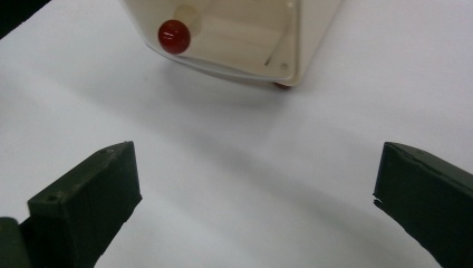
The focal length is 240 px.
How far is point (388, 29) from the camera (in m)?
0.179
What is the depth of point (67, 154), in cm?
18.1
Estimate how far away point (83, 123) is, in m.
0.194
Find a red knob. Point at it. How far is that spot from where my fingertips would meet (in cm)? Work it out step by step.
Where the fingertips would meet: pixel (255, 147), depth ≈ 11.2 cm
Red knob: pixel (174, 37), depth ≈ 12.9 cm
Ahead = object depth - fingertip depth = 12.9 - 11.2 = 1.7 cm
Right of the fingertips ≈ -4.2 cm
Down from the fingertips ≈ -5.8 cm
Straight-line distance = sqrt(ahead^2 + right^2 + down^2) = sqrt(1.7^2 + (-4.2)^2 + (-5.8)^2) = 7.4 cm
